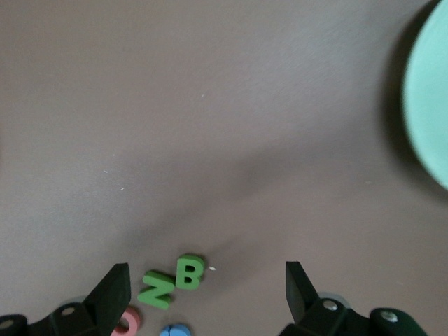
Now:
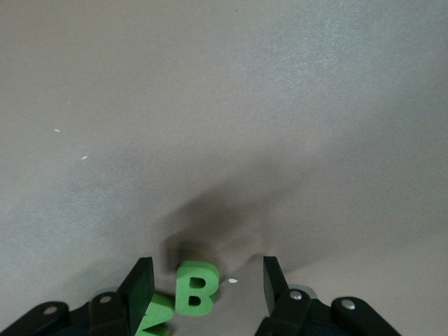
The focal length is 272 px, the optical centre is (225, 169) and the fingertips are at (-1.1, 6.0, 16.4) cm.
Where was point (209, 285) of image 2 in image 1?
[197, 271]
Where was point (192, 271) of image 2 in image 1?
[186, 261]
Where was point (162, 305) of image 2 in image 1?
[166, 281]
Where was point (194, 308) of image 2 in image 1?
[187, 284]
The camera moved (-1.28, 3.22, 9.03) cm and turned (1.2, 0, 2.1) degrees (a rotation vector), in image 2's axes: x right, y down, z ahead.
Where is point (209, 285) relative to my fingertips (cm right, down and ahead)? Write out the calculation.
In image 1: (197, 271)
Lens distortion: small
Without the rotation = (197, 271) rotated by (-1.2, 0, -2.1) degrees = (201, 279)
Disparity in x = 201 - 209 = -8 px, too small to triangulate
Estimated depth ~ 15.2 cm
Right of the camera = (x - centre x) * depth / focal length = (209 - 225) * 15.2 / 272 = -0.9 cm
Down from the camera = (y - centre y) * depth / focal length = (285 - 169) * 15.2 / 272 = 6.5 cm
From the fingertips = (right, down, depth) - fingertips = (-0.9, 6.5, 15.2) - (-1.1, 6.0, 16.4) = (0.2, 0.5, -1.2) cm
Would the fingertips close on that exact spot? yes
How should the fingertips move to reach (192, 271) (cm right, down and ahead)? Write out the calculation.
In image 1: (186, 261)
Lens distortion: small
Without the rotation = (186, 261) rotated by (-1.2, 0, -2.1) degrees = (189, 269)
Disparity in x = 189 - 192 = -3 px, too small to triangulate
Estimated depth ~ 15.1 cm
Right of the camera = (x - centre x) * depth / focal length = (192 - 225) * 15.1 / 272 = -1.8 cm
Down from the camera = (y - centre y) * depth / focal length = (271 - 169) * 15.1 / 272 = 5.7 cm
From the fingertips = (right, down, depth) - fingertips = (-1.8, 5.7, 15.1) - (-1.1, 6.0, 16.4) = (-0.7, -0.3, -1.3) cm
Would the fingertips close on that exact spot? yes
